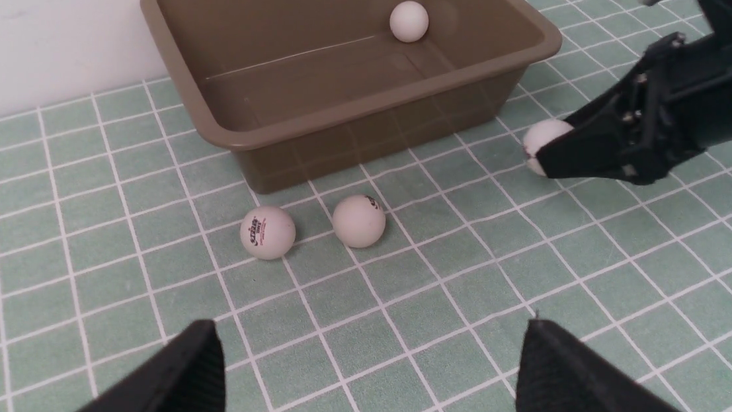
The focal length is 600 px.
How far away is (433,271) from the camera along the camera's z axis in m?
0.441

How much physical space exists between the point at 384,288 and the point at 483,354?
0.082 m

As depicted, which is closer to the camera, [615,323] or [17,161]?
[615,323]

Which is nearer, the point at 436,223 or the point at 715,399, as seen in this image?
the point at 715,399

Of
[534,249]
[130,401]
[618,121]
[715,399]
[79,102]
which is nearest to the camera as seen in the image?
[130,401]

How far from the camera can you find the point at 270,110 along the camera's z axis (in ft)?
1.811

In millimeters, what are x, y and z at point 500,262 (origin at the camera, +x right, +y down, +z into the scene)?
(101, 43, 449)

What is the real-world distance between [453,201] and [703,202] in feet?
0.688

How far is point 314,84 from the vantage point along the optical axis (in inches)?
22.85

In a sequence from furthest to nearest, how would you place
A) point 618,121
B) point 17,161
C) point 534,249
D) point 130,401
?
point 17,161
point 534,249
point 618,121
point 130,401

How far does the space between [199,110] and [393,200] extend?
6.61 inches

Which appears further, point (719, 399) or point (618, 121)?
point (719, 399)

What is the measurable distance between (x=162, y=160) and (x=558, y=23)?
0.462 metres

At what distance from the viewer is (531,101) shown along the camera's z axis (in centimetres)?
58.5

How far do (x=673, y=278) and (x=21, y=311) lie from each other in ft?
1.522

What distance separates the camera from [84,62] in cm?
54.4

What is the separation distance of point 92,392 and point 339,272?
17.7 cm

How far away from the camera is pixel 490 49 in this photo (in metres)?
0.556

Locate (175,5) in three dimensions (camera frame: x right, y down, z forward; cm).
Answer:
(-16.7, -17.6, 52.5)

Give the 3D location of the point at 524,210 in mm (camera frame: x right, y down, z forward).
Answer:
(128, 4, 486)

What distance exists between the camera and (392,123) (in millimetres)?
469

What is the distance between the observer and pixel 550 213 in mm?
485

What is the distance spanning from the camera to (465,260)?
44.9 centimetres
